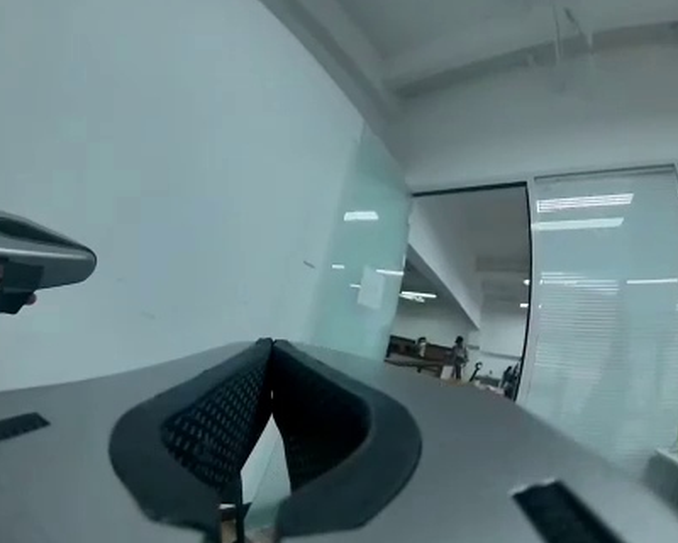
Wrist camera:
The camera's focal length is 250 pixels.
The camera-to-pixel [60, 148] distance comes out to 383 millimeters.
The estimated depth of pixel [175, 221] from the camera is 719 millimeters.
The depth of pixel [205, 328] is 864 millimeters.
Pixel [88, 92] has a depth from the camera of 401 millimeters.
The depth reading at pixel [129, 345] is 643 millimeters.
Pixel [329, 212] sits 1368 millimeters from the camera.
